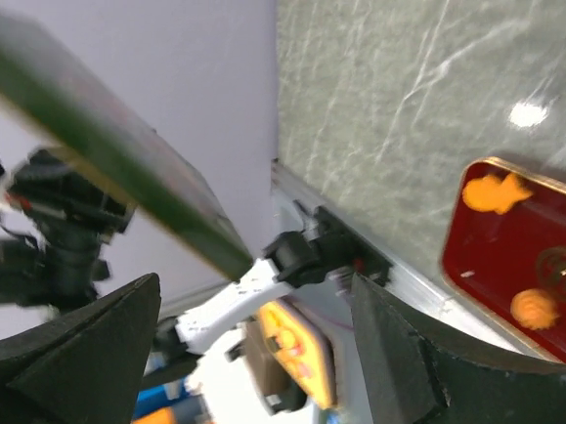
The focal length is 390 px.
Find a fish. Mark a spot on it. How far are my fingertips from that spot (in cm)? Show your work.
Where the fingertips would meet: at (253, 280), depth: about 14.9 cm
Fish: at (485, 194), depth: about 39.0 cm
Forward = object depth - fingertip depth = 39.0 - 14.9 = 24.1 cm
Right of the fingertips: about 22.8 cm
Down from the fingertips: about -5.7 cm
Straight-line distance = sqrt(forward^2 + right^2 + down^2) = sqrt(24.1^2 + 22.8^2 + (-5.7)^2) = 33.7 cm
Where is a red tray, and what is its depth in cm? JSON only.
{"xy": [506, 249], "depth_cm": 40.1}
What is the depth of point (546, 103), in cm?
33.1
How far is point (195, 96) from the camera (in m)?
0.714
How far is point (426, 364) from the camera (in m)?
0.076
